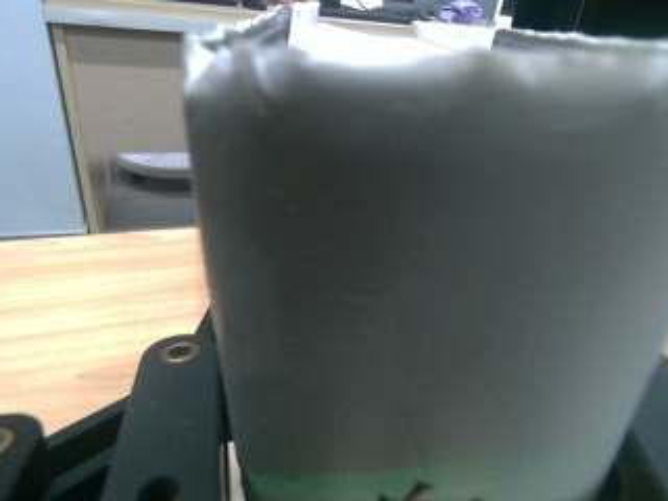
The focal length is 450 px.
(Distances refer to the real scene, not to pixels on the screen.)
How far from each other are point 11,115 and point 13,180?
0.184 m

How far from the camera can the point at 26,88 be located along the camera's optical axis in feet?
3.741

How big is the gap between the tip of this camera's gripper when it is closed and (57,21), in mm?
1348

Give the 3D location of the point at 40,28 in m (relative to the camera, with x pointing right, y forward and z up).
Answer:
(-0.721, 1.092, 0.547)

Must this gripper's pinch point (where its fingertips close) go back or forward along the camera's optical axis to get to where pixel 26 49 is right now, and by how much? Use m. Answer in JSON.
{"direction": "forward", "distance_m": 0.986}

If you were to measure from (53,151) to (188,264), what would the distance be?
1.122 metres

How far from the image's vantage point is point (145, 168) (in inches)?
71.70

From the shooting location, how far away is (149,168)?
181.1 cm

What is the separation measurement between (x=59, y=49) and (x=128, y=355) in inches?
46.61

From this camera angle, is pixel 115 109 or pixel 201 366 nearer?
pixel 201 366

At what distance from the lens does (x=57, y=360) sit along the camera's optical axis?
0.275m

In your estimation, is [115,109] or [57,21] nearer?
[57,21]

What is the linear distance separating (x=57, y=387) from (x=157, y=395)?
241 millimetres

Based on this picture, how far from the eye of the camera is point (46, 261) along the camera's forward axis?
1.187 feet

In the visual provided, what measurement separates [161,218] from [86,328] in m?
1.401

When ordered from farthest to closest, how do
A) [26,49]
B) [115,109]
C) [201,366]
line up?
[115,109], [26,49], [201,366]

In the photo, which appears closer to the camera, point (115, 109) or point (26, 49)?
point (26, 49)

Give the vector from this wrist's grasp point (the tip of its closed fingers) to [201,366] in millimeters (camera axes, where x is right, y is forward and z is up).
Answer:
(-29, -39, -12)

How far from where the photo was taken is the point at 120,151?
4.399 feet

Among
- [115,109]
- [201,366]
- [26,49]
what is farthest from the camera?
[115,109]

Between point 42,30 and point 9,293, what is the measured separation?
42.35 inches

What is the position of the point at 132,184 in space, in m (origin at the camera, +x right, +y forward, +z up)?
(-0.817, 1.817, 0.267)

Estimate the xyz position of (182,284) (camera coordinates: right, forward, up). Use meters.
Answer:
(-0.121, 0.358, -0.027)

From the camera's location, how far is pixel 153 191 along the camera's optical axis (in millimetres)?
1795

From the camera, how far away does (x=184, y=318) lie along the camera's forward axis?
12.78 inches

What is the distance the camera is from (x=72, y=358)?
27.9 centimetres
